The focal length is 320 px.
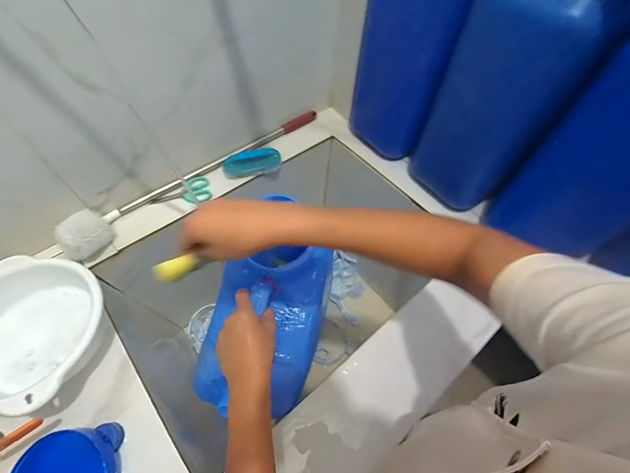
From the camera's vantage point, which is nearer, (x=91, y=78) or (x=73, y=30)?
(x=73, y=30)

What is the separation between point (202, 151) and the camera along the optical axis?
26.18 inches

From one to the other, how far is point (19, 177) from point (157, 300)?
2.187ft

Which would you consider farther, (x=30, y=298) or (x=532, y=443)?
(x=30, y=298)

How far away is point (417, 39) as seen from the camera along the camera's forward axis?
52.6 centimetres

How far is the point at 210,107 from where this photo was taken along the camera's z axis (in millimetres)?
616

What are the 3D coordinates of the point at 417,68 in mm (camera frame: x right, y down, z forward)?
(180, -293, 557)

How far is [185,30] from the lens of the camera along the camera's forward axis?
0.51 meters

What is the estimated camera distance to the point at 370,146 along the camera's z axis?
74.5cm

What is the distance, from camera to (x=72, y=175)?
1.730 ft

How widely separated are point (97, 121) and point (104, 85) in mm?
56

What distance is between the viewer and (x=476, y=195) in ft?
2.11

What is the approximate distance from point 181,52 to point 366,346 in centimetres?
57.0

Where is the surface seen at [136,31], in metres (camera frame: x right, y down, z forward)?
(-0.262, -0.301, 0.470)

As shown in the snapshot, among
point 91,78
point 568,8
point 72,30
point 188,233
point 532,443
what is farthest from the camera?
point 91,78

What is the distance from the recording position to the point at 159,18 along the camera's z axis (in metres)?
0.47

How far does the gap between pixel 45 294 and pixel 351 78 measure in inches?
28.47

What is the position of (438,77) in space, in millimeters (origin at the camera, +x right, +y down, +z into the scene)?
(210, -271, 544)

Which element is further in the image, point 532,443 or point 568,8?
point 568,8

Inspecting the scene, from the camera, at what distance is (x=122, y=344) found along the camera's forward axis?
50.4 centimetres

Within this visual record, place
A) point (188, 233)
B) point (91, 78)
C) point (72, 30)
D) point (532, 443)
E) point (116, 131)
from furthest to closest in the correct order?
point (116, 131) > point (91, 78) > point (72, 30) > point (188, 233) > point (532, 443)

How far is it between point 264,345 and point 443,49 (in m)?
0.52

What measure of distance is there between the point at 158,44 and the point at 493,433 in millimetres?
642
